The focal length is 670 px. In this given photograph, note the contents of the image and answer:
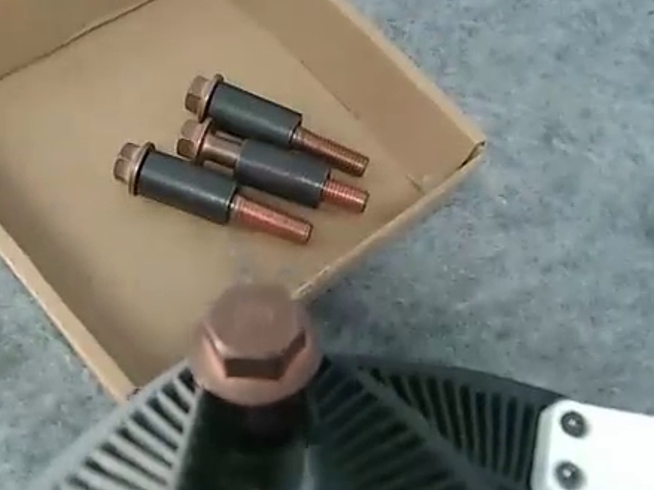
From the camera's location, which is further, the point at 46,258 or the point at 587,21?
the point at 587,21

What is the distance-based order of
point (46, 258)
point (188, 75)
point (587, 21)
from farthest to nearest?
point (587, 21) → point (188, 75) → point (46, 258)

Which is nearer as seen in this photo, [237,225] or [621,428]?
[621,428]

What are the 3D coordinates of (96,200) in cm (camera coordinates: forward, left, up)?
(25.8, 8.9, 1.7)

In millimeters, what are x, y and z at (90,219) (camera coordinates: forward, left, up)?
(253, 90, 10)

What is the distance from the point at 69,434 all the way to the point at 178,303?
57 mm

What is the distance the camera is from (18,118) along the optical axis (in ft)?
0.89

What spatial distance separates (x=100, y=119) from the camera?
27.6 centimetres

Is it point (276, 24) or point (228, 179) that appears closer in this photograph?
point (228, 179)

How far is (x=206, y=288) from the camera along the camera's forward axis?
0.803 ft

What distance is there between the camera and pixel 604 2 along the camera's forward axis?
13.64 inches

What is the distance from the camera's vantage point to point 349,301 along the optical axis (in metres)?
0.25

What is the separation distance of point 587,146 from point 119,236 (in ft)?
0.66

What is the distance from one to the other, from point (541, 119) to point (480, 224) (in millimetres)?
65

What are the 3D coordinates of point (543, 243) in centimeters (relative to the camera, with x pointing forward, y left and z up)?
(27.1, -8.6, 0.0)

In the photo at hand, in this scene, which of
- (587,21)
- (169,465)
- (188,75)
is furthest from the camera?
(587,21)

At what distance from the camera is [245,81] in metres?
0.29

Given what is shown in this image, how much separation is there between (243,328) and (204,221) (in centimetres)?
15.9

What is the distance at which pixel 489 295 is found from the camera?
0.26 meters

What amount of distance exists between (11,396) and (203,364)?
0.14 m

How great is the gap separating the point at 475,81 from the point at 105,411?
0.21 m

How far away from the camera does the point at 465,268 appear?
0.26 metres

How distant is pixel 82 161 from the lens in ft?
0.87
